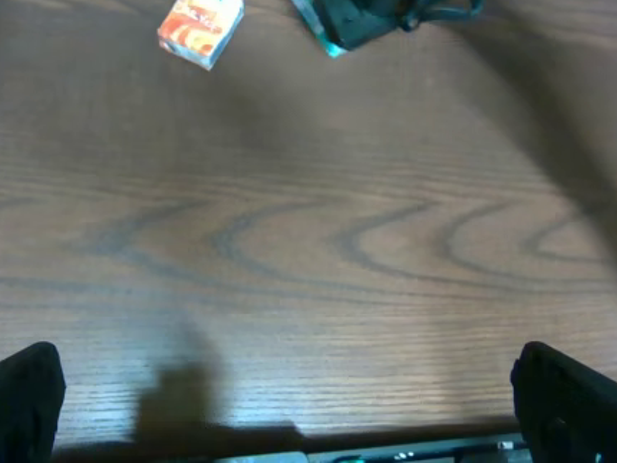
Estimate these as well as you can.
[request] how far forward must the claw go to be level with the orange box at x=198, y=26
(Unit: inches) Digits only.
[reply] 14.6
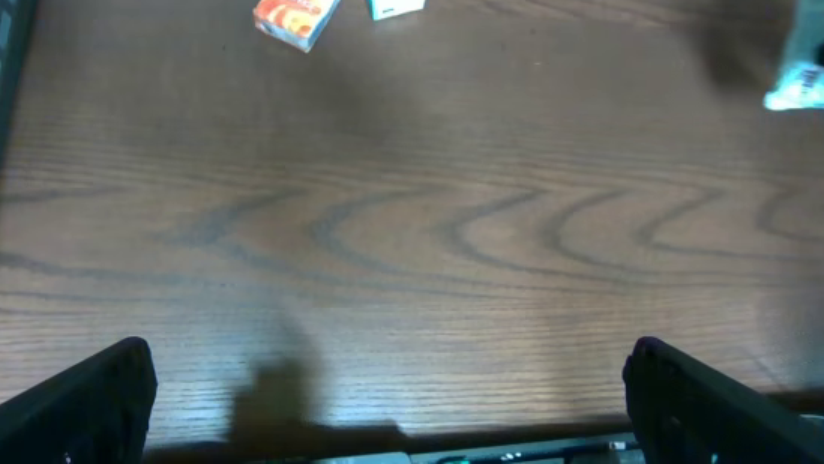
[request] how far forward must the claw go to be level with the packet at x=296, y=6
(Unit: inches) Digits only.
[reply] 14.6
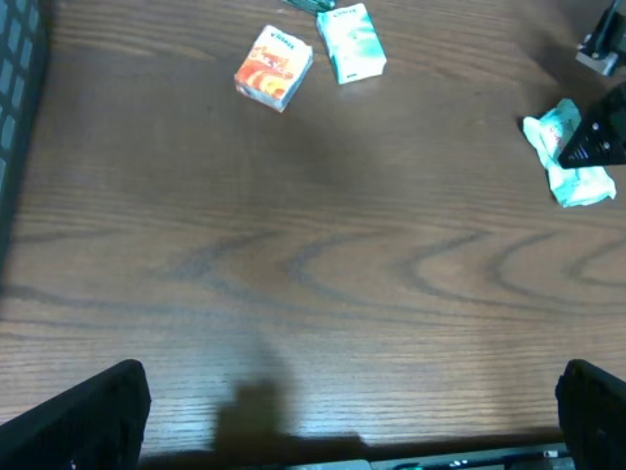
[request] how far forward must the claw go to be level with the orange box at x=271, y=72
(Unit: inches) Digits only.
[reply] 14.6
